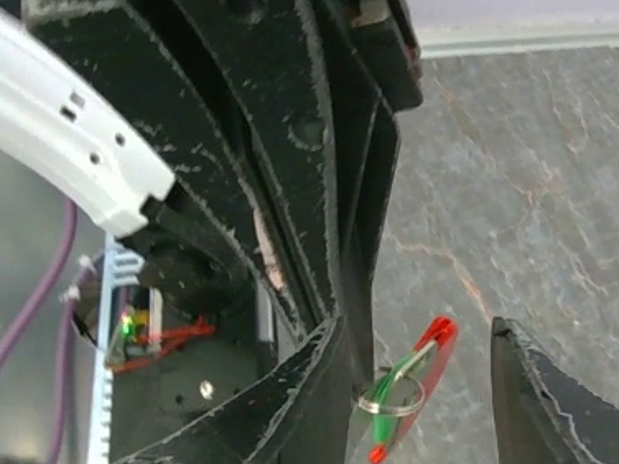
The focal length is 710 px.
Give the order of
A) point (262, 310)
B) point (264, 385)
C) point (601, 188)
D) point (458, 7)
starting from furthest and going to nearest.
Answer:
1. point (458, 7)
2. point (601, 188)
3. point (262, 310)
4. point (264, 385)

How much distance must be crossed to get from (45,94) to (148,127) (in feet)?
0.917

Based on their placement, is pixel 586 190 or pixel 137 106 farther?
pixel 586 190

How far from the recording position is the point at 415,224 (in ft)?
1.913

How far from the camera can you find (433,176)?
605mm

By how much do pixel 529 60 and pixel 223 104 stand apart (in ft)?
1.892

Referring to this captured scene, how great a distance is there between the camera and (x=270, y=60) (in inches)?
5.55

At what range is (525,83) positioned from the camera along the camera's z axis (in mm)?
652

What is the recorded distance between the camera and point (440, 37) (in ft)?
2.297

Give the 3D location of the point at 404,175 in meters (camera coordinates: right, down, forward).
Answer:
(0.083, -0.049, 0.609)

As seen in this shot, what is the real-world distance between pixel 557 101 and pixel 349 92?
0.513 metres

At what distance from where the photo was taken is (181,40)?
0.480 feet

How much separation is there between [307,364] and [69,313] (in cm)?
47.6

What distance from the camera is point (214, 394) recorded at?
0.512 metres

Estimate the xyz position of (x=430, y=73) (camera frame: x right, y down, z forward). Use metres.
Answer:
(0.116, -0.150, 0.666)

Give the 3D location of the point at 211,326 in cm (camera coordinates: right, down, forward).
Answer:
(-6.9, 6.9, 53.6)

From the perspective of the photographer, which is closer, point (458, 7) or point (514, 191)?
point (514, 191)

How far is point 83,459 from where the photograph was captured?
50.6cm

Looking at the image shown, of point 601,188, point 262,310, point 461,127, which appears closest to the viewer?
point 262,310

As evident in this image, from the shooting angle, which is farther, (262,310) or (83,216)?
(83,216)

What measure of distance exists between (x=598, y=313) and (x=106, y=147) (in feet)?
1.212

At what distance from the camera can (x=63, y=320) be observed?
556 mm

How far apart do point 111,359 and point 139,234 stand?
13.2 cm
